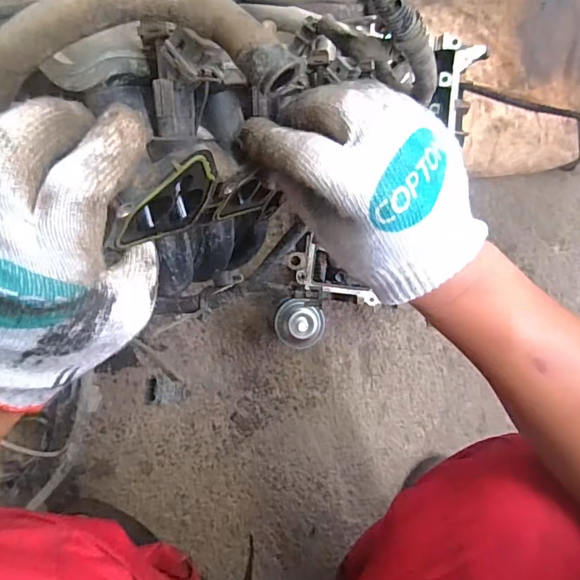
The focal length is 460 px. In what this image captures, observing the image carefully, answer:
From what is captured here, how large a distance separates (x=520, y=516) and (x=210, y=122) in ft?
1.078

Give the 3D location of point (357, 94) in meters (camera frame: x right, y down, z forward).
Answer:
(0.034, -0.101, 0.228)

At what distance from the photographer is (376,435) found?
701 millimetres

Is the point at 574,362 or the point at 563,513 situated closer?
the point at 574,362

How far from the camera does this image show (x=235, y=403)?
0.680 metres

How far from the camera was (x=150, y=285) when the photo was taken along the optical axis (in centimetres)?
24.5

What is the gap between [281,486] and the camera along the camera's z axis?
2.265 ft

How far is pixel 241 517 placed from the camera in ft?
2.255

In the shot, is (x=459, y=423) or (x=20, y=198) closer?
(x=20, y=198)

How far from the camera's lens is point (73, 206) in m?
0.175

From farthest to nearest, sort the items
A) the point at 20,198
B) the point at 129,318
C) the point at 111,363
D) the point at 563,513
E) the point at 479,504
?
the point at 111,363 → the point at 479,504 → the point at 563,513 → the point at 129,318 → the point at 20,198

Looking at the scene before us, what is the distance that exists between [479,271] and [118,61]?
22.5 centimetres

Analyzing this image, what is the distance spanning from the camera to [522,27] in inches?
27.56

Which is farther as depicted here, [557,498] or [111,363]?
[111,363]

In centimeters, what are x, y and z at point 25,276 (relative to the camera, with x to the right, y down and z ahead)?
(-10.5, -0.7, 18.3)

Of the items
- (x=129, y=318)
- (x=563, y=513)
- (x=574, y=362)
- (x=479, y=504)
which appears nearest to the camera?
(x=129, y=318)

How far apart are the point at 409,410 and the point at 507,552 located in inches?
14.75

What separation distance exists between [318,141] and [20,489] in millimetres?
623

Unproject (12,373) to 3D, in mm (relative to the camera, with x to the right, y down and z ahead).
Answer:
(-128, 37, 217)

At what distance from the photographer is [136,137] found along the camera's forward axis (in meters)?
0.198

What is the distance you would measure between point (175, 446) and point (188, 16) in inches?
24.14

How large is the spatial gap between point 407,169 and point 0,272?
187 millimetres

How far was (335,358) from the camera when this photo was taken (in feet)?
2.267
